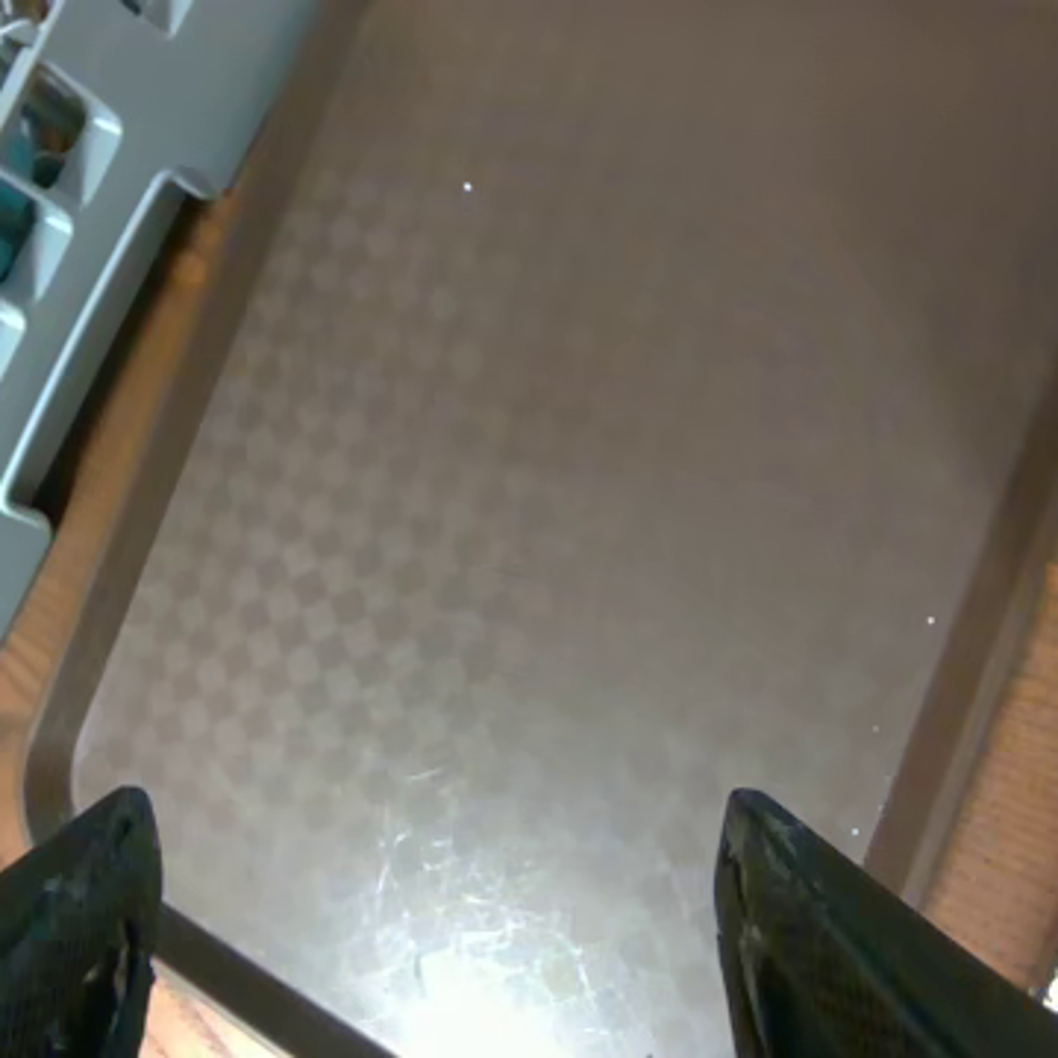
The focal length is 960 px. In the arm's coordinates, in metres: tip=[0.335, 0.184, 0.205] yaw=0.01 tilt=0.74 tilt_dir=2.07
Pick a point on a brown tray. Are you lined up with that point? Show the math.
Brown tray: at (686, 277)
Where the gripper would land if it went straight down: (706, 776)
Gap right in the picture ≈ 0.004 m
Gap up in the picture ≈ 0.158 m
Picture right, in the arm's axes = (cos(yaw), sin(yaw)) = (cos(0.01), sin(0.01)) = (1.000, 0.010)
Picture up, in the arm's axes = (-sin(yaw), cos(yaw)) = (-0.010, 1.000)
Move = gap right · picture right + gap up · picture up = 0.004 · (1.000, 0.010) + 0.158 · (-0.010, 1.000) = (0.002, 0.158) m
Goal = tip + move = (0.335, 0.184) + (0.002, 0.158) = (0.337, 0.342) m
Length of the move = √(0.002² + 0.158²) = 0.158 m
Lined up (within 0.02 m)? 0.158 ≥ 0.02, so no
